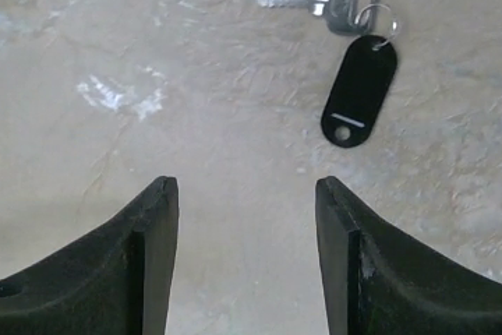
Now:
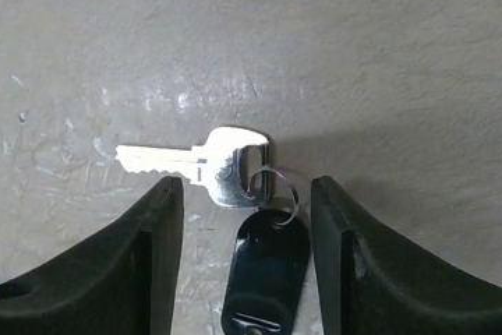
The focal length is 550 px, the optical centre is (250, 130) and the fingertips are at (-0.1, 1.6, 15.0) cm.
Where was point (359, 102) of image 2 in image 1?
out of view
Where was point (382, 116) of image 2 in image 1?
out of view
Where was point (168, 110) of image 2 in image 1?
out of view
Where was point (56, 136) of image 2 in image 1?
out of view
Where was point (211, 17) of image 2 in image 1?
out of view
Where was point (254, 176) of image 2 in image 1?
[364, 11]
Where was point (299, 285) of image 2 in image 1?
[383, 94]
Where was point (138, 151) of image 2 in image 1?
out of view
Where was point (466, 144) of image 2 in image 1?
out of view
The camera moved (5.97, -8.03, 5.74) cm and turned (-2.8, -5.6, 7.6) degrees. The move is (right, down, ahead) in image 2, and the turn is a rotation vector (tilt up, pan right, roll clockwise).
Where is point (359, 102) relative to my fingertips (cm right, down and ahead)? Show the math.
Match in image 1: out of view, so can't triangulate
Depth ~ 14.9 cm
Right of the camera = (x - centre x) * depth / focal length = (359 - 250) * 14.9 / 550 = 3.0 cm
Down from the camera = (y - centre y) * depth / focal length = (102 - 130) * 14.9 / 550 = -0.8 cm
Offset = (right, down, depth) - fingertips = (3.0, -0.8, 14.9) - (-0.1, 1.6, 15.0) = (3.1, -2.4, -0.1) cm
Would closing now pinch that exact spot? no
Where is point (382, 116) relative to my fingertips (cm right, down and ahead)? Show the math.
Match in image 1: out of view, so can't triangulate
Depth ~ 14.7 cm
Right of the camera = (x - centre x) * depth / focal length = (382 - 250) * 14.7 / 550 = 3.5 cm
Down from the camera = (y - centre y) * depth / focal length = (116 - 130) * 14.7 / 550 = -0.4 cm
Offset = (right, down, depth) - fingertips = (3.5, -0.4, 14.7) - (-0.1, 1.6, 15.0) = (3.6, -2.0, -0.3) cm
Would closing now pinch that exact spot? maybe
